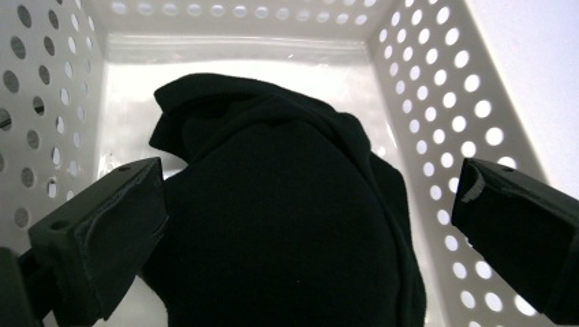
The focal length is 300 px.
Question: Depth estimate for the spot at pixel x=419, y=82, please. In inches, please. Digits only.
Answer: 7.2

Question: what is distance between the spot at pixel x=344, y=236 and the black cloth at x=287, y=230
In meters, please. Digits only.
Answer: 0.022

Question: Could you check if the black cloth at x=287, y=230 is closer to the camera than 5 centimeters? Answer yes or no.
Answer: No

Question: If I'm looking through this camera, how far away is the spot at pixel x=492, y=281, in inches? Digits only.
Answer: 5.6

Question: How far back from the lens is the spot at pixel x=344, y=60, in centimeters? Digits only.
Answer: 22.6

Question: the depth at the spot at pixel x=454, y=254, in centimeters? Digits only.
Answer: 16.4

